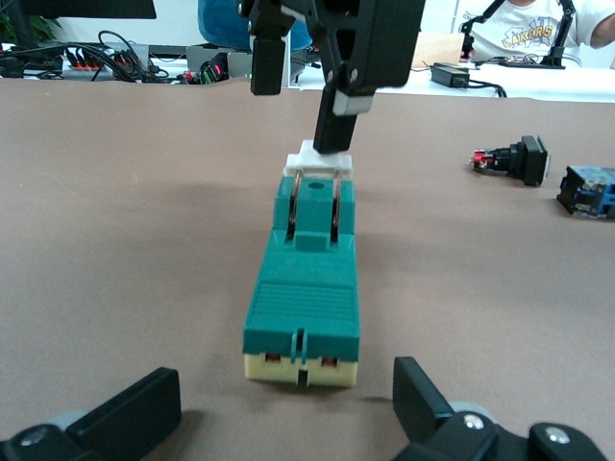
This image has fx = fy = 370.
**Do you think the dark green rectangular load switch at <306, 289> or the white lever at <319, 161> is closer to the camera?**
The dark green rectangular load switch is closer to the camera.

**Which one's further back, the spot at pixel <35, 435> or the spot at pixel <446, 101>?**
I think the spot at pixel <446, 101>.

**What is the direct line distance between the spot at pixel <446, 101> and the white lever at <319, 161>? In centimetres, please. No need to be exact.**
Looks like 53 cm.

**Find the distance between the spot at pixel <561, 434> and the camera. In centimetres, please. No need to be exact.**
10 cm or so.

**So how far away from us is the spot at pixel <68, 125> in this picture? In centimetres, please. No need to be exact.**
Looks like 44 cm.

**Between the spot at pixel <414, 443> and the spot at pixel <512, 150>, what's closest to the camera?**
The spot at pixel <414, 443>, it seems.

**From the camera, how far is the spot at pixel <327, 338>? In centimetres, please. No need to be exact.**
Approximately 13 cm.

